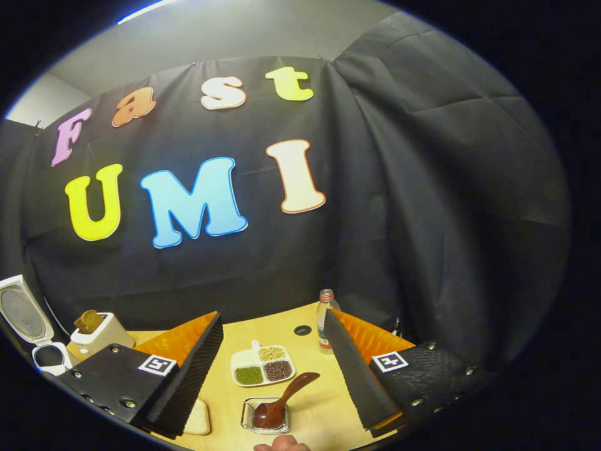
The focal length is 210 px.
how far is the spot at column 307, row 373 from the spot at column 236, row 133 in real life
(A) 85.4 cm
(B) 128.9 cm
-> (A)
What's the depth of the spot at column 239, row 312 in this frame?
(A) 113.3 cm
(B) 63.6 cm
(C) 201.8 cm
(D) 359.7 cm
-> (B)
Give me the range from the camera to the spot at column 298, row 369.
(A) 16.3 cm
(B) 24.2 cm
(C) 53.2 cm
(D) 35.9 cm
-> (D)
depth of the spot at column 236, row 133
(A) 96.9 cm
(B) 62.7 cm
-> (B)
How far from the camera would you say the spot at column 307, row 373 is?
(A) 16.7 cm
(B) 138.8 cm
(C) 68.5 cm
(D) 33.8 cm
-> (D)
